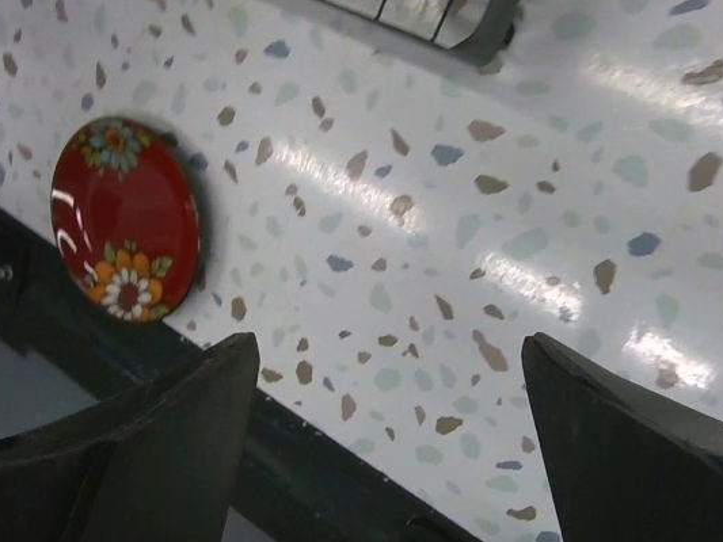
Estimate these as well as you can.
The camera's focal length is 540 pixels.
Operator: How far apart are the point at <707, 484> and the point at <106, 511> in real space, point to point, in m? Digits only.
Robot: 0.077
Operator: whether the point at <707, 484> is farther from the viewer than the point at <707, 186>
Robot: Nope
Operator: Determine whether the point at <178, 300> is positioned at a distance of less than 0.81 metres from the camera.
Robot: Yep
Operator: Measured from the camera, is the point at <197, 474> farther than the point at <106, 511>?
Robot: Yep
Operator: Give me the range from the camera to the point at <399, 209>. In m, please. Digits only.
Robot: 0.337
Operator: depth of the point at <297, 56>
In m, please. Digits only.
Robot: 0.349
